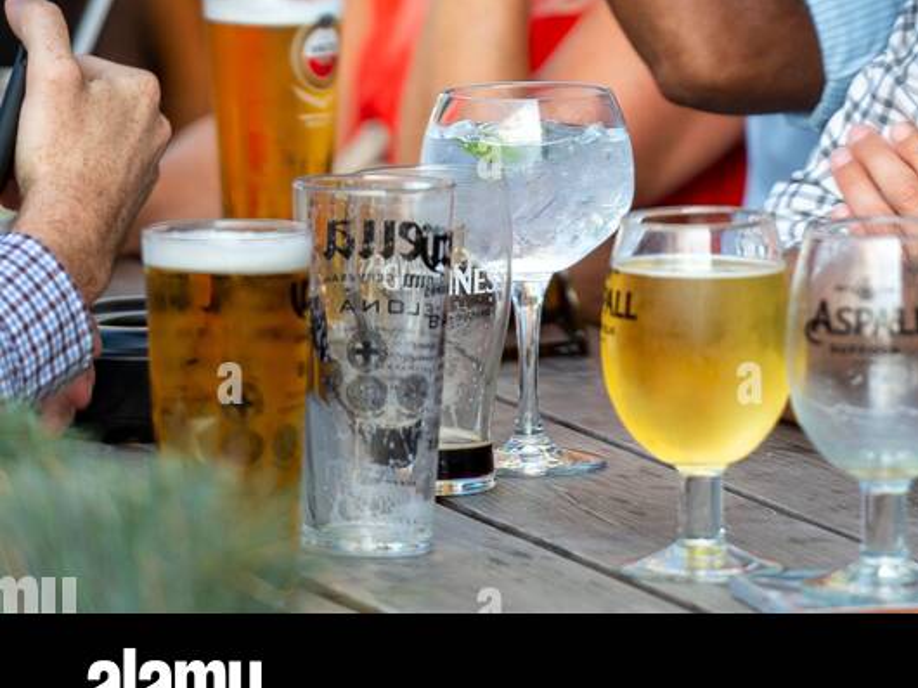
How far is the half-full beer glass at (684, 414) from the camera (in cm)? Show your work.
Endpoints: (693, 209), (693, 584)
Physical size ≈ 17.9 cm
Apparent size = 584 − 209 = 375 px
Focal length ≈ 6710 px
Depth = focal length × physical size / apparent size = 6710 × 17.9 / 375 = 320.3 cm
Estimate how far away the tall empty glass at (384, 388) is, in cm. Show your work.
Endpoints: (374, 170), (374, 559)
Physical size ≈ 19.3 cm
Apparent size = 559 − 170 = 389 px
Depth = focal length × physical size / apparent size = 6710 × 19.3 / 389 = 332.9 cm
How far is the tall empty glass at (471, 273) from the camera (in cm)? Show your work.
Endpoints: (450, 94), (471, 495)
Physical size ≈ 21.4 cm
Apparent size = √((471 − 450)² + (495 − 94)²) = 402 px
Depth = focal length × physical size / apparent size = 6710 × 21.4 / 402 = 357.2 cm
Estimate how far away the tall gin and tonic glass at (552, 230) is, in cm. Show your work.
Endpoints: (530, 82), (530, 479)
Physical size ≈ 21.7 cm
Apparent size = 479 − 82 = 397 px
Depth = focal length × physical size / apparent size = 6710 × 21.7 / 397 = 366.8 cm
